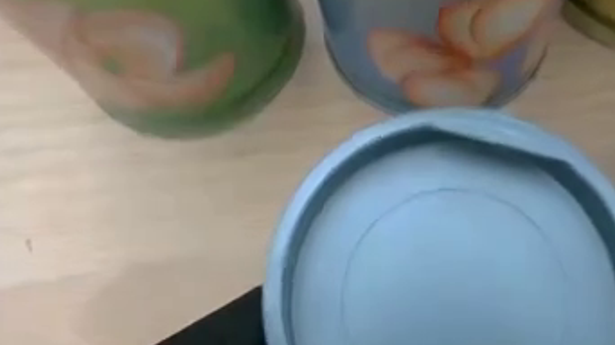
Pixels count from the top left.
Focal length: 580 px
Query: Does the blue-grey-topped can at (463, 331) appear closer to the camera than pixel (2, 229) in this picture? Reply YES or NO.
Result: YES
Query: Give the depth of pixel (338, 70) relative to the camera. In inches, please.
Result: 6.9
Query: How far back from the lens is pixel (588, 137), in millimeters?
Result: 157
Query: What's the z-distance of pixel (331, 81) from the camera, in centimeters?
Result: 17.7
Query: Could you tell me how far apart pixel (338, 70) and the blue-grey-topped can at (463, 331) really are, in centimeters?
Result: 10.2
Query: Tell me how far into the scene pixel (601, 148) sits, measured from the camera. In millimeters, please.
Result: 155
